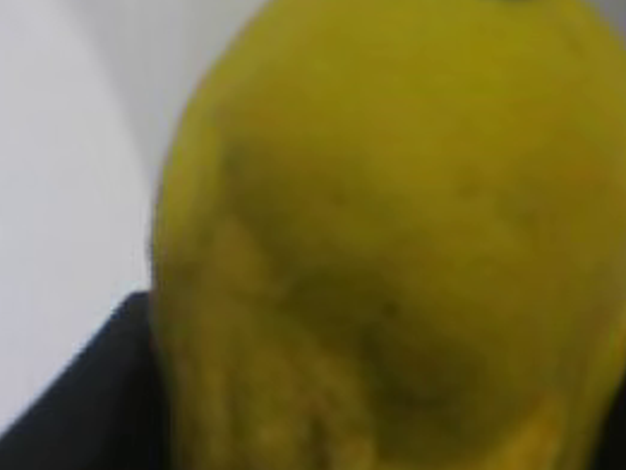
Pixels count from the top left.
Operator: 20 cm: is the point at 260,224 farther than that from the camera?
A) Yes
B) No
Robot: B) No
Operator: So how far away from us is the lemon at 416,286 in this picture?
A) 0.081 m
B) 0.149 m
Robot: A) 0.081 m
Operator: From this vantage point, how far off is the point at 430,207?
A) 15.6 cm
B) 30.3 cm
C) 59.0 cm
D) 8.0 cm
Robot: D) 8.0 cm
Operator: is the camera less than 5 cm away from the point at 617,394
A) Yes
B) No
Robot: B) No
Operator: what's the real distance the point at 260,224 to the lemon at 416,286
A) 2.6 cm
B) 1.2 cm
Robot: B) 1.2 cm
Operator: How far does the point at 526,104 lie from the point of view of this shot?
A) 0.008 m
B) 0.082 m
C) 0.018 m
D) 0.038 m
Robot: B) 0.082 m
